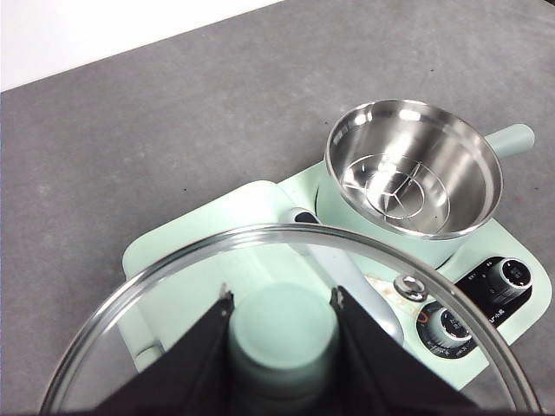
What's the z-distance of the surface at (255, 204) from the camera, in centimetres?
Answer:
37.9 cm
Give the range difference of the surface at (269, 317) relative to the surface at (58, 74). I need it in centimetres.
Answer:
-48.6 cm
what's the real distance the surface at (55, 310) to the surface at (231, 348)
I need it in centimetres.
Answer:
38.1 cm
